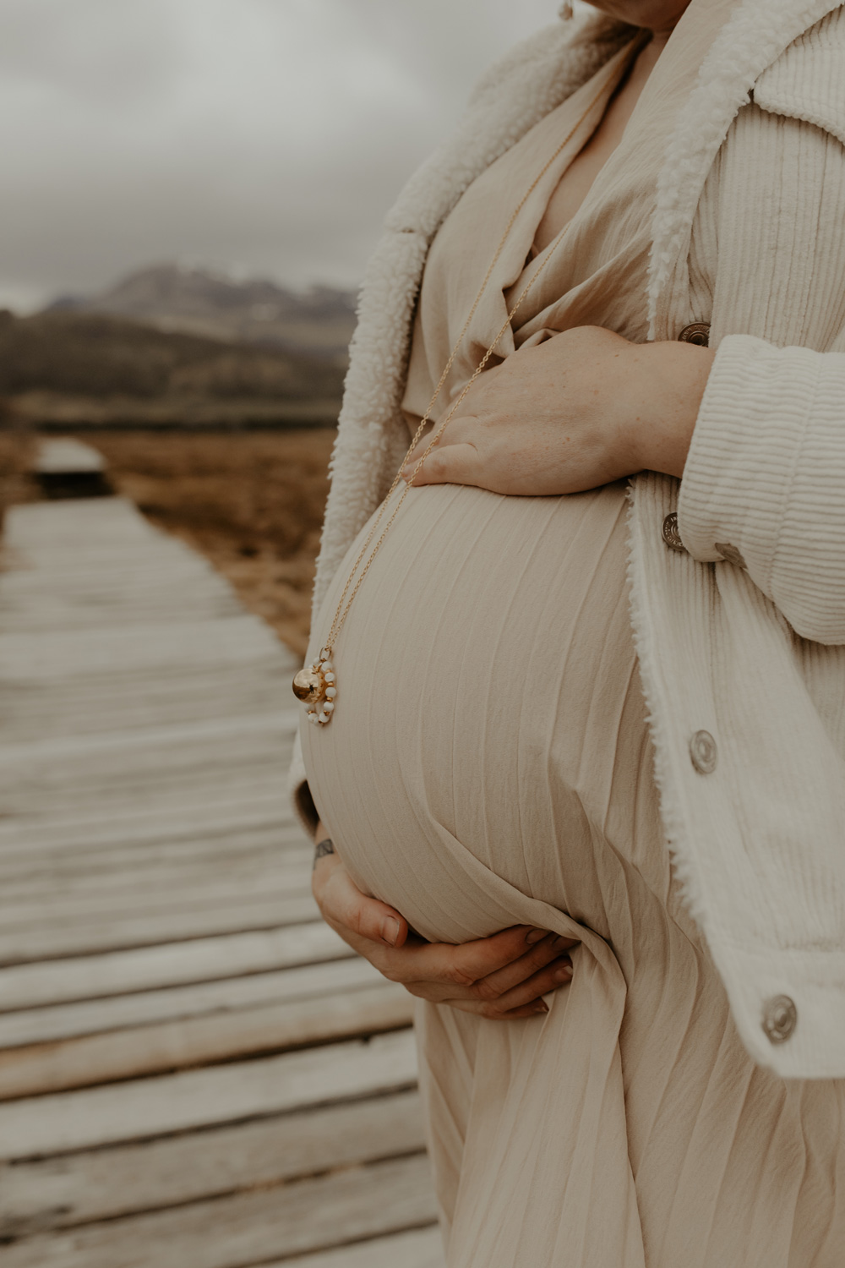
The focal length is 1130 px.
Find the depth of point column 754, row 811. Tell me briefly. 56.2 centimeters from the camera.
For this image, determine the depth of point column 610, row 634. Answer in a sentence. Its depth is about 62.0 centimeters.
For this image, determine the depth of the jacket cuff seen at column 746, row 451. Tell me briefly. 56.4 centimeters, roughly.
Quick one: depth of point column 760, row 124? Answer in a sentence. I'd estimate 60.5 centimeters.
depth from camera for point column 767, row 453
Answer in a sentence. It's roughly 56.0 centimeters from the lens.
